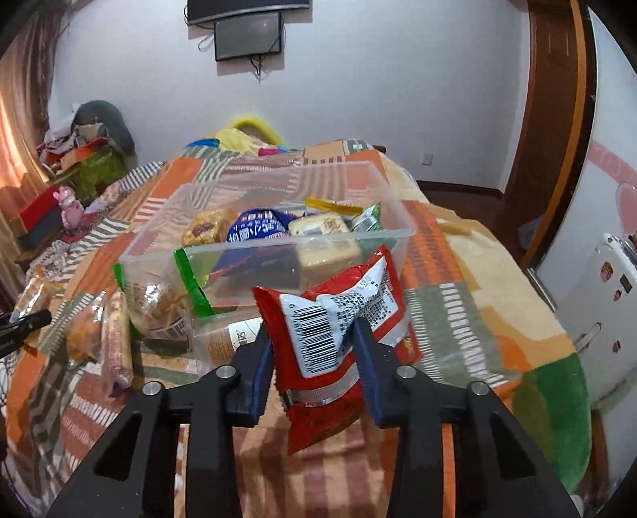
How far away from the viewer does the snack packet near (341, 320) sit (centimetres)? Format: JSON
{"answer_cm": 10.7}
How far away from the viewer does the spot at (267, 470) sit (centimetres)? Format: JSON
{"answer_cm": 10.2}
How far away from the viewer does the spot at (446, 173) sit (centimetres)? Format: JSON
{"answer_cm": 170.6}
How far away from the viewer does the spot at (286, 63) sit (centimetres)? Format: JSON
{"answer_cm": 114.1}
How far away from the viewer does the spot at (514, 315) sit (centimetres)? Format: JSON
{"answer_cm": 17.6}
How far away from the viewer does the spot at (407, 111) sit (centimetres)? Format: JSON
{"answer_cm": 138.3}
